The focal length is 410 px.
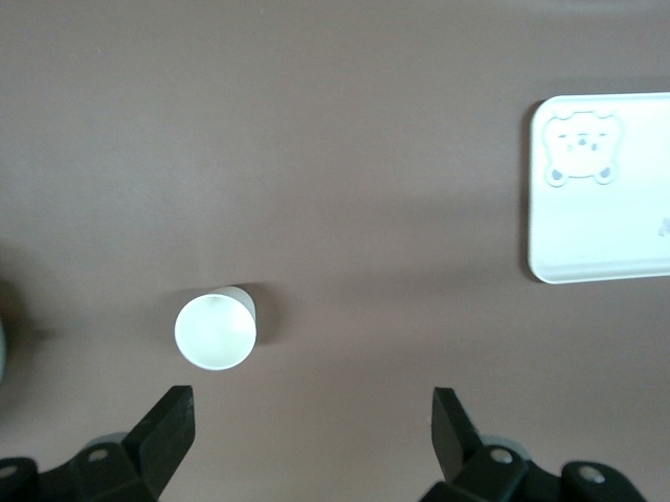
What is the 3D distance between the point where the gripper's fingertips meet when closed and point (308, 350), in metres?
0.329

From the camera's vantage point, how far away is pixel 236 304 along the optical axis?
1.328ft

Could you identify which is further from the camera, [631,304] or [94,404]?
[631,304]

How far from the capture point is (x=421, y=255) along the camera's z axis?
48.5cm

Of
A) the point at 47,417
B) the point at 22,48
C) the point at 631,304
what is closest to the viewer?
the point at 22,48

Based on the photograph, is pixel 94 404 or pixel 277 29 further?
pixel 94 404

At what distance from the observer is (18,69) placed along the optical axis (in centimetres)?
41.7

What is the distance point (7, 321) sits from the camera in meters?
0.451

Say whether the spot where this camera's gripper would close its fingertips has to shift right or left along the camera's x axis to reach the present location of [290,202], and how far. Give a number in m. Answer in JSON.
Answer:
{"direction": "left", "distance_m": 0.044}

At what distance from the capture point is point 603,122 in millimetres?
481

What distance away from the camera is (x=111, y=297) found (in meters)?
0.458

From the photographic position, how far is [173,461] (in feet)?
0.437

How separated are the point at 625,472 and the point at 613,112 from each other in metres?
0.480

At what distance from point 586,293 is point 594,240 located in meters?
0.069

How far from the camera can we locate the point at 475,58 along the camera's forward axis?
1.505 ft

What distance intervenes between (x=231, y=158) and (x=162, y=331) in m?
0.214

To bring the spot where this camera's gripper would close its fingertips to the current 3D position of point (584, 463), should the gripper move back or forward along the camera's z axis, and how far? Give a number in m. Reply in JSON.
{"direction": "back", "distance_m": 0.065}

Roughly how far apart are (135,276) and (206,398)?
0.167 m

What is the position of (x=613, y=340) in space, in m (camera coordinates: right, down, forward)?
(0.360, 0.111, 0.525)

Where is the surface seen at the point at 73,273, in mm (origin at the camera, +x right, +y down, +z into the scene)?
(-296, 20, 450)

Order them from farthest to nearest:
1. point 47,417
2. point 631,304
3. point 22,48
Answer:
point 631,304 → point 47,417 → point 22,48

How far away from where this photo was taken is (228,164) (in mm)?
450

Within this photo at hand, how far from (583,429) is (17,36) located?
810mm

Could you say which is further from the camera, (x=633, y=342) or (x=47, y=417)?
(x=633, y=342)

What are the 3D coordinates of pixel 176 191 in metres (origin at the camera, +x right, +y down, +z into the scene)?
(-0.179, -0.071, 0.448)

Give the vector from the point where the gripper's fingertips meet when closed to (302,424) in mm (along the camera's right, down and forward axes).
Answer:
(-35, 146, 336)

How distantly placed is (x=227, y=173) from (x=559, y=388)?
1.631ft
